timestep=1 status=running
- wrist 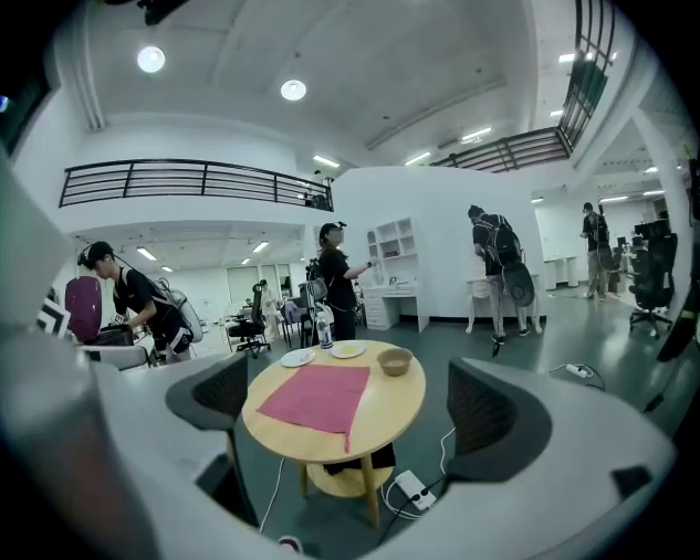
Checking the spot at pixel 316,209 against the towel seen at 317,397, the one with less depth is the towel seen at 317,397.
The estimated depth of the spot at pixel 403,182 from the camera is 2.79 meters.
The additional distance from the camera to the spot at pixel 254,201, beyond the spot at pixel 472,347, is 1.14 meters.
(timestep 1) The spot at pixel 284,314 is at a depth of 2.41 meters.
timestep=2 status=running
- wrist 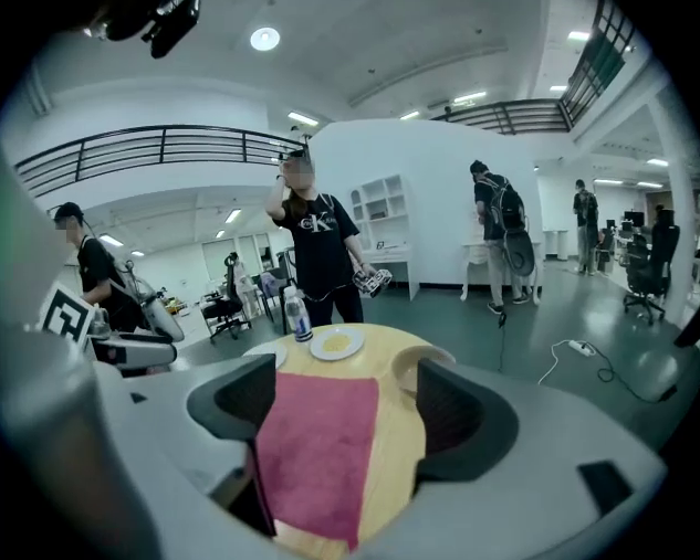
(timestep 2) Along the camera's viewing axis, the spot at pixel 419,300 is 2.33 meters out.
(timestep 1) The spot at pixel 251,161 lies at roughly 2.90 meters from the camera.
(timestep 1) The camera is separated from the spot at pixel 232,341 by 2.62 meters.
